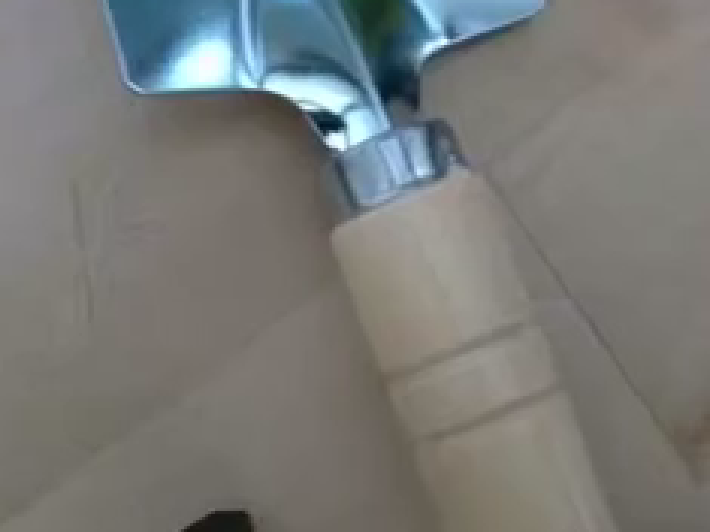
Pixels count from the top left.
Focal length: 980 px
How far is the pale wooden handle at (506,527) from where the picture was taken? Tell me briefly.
Depth: 9.2 cm.
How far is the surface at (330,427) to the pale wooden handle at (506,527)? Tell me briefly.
That's roughly 2.0 cm.
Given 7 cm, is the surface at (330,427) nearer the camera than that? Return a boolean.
False
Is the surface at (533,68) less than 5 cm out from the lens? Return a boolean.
False
